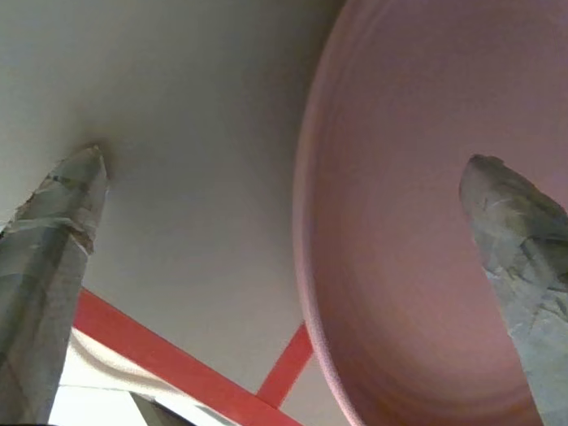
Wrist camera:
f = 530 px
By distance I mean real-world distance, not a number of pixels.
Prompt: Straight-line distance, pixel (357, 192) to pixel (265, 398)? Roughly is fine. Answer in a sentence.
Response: The Euclidean distance from pixel (357, 192) to pixel (265, 398) measures 6 centimeters.

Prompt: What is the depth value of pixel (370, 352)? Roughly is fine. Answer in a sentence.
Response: The range from the camera to pixel (370, 352) is 15 centimeters.

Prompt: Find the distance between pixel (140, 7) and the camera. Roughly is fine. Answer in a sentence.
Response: Pixel (140, 7) lies at roughly 11 centimeters from the camera.

